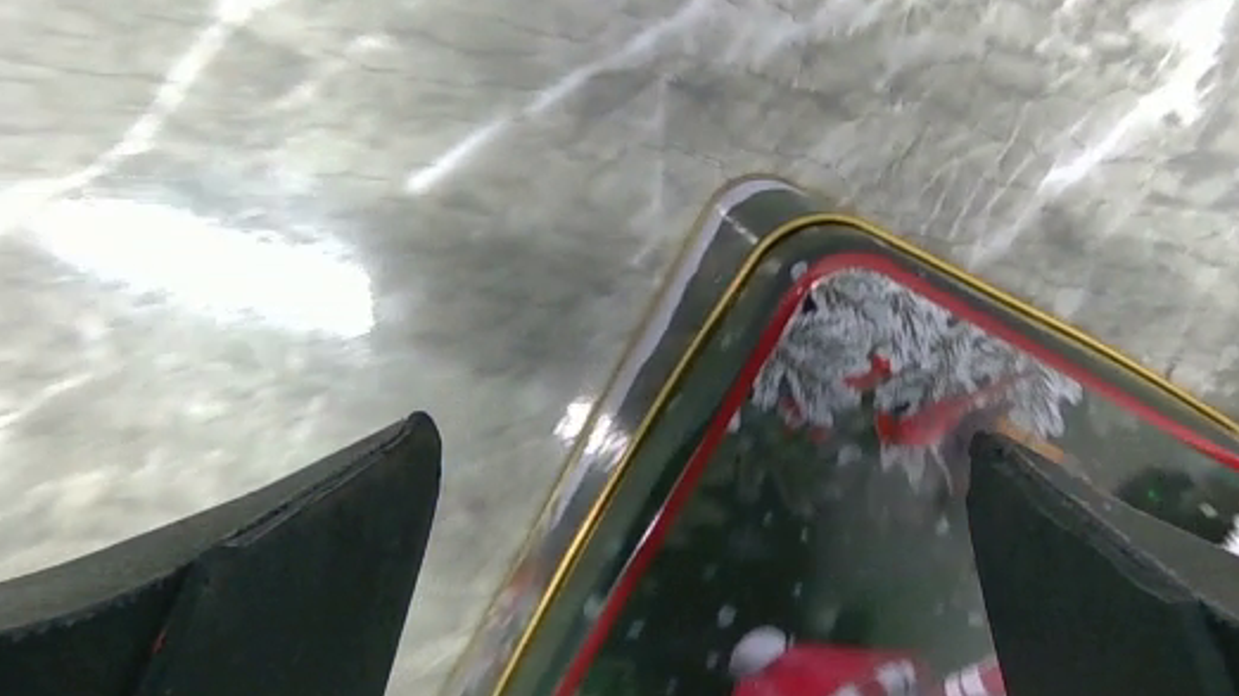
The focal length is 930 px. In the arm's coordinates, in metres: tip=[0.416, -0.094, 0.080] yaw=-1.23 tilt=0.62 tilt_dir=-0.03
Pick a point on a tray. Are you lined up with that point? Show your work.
Tray: at (732, 649)
Going straight down, the gripper lands at: (691, 428)
Offset right in the picture ≈ 0.007 m
Offset up in the picture ≈ -0.043 m
Picture right, in the arm's axes = (cos(yaw), sin(yaw)) = (cos(-1.23), sin(-1.23)) = (0.334, -0.942)
Picture up, in the arm's axes = (-sin(yaw), cos(yaw)) = (0.942, 0.334)
Move = offset right × picture right + offset up × picture up = 0.007 × (0.334, -0.942) + (-0.043) × (0.942, 0.334) = (-0.038, -0.021) m
New position = tip + move = (0.416, -0.094) + (-0.038, -0.021) = (0.378, -0.115) m
Length of the move = √((-0.038)² + (-0.021)²) = 0.043 m
Lined up (within 0.02 m)? 0.043 ≥ 0.02, so no
